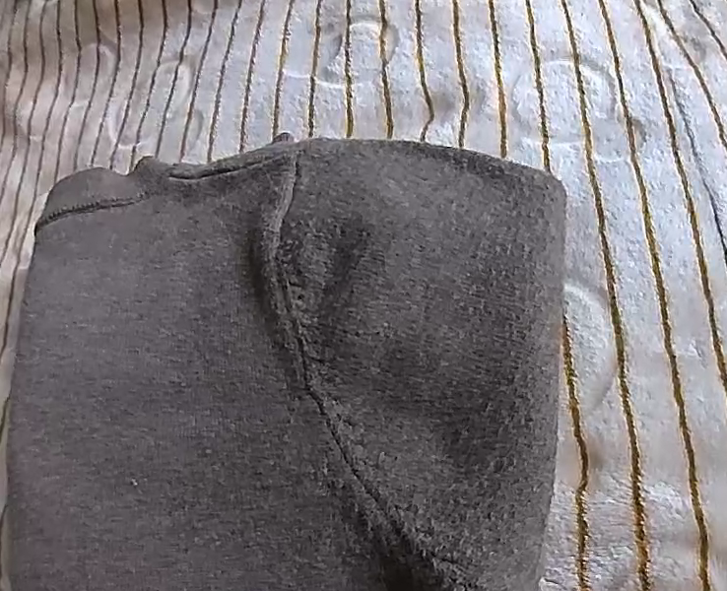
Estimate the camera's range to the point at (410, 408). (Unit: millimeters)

I'd estimate 184mm.

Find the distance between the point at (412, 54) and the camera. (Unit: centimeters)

Roughly 29.7cm.

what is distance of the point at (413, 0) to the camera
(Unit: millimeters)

Somewhere near 308mm.

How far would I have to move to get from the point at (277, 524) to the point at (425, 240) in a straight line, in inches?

Just about 4.1in.

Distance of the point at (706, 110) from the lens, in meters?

Its depth is about 0.241m.

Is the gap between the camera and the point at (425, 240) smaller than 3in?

No.

